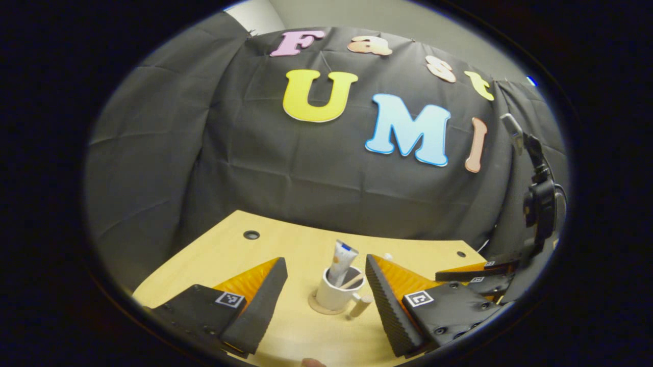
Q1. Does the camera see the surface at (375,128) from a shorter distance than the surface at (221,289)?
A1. nope

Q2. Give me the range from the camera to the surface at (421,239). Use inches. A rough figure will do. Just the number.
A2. 30

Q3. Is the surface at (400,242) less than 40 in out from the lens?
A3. yep

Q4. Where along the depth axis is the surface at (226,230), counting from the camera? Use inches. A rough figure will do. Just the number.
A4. 19

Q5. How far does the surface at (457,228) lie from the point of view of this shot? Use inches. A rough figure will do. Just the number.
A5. 29

